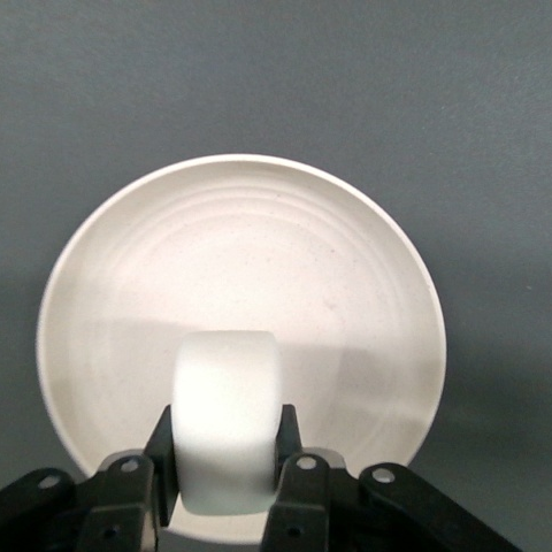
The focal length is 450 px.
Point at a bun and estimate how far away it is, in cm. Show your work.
Location: (227, 420)
Endpoints: (226, 331), (226, 515)
Size in pixels = 515 - 331 = 184 px
Real size ~ 6.2 cm
Depth = focal length * real size / size in pixels = 450 * 6.2 / 184 = 15.2 cm
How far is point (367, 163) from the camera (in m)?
0.220
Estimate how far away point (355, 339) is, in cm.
22.8
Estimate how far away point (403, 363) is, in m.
0.219
